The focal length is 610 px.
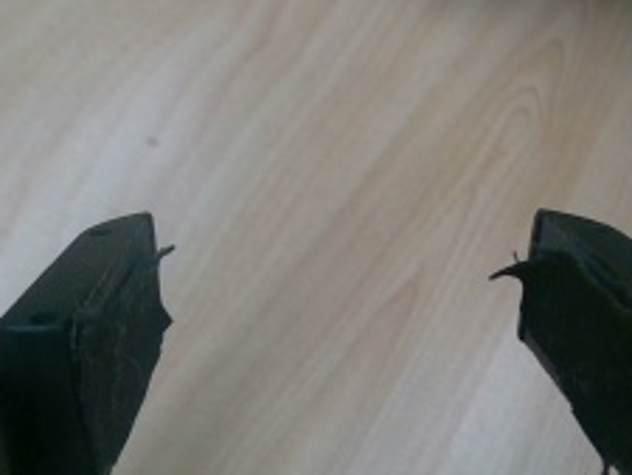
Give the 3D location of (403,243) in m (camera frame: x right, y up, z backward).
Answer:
(0.034, -0.002, -0.238)

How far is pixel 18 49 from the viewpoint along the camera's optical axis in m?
0.242

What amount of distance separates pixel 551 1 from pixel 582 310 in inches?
10.90

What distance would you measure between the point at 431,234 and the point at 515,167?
5.5 cm

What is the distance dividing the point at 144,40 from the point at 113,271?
196mm

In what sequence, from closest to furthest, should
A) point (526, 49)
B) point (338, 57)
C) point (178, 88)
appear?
point (178, 88)
point (338, 57)
point (526, 49)

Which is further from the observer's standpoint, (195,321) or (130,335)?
(195,321)

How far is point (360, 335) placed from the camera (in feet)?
0.715

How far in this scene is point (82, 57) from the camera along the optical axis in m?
0.246

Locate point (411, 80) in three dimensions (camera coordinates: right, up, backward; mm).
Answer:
(42, 70, -276)

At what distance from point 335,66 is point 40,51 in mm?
121

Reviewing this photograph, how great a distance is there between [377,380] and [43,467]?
0.491ft

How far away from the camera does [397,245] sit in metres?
0.237

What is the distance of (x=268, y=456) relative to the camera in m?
0.194

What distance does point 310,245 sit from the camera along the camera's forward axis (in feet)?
0.753

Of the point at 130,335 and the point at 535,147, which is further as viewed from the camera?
the point at 535,147

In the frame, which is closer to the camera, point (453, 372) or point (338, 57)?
point (453, 372)

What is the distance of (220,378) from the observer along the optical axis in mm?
201

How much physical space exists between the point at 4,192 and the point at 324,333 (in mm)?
124

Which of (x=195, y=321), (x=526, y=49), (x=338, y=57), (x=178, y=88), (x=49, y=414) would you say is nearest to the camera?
(x=49, y=414)

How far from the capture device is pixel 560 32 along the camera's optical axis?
310mm

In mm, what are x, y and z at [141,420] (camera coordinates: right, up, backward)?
(-56, -58, -190)

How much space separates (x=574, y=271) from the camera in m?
0.093
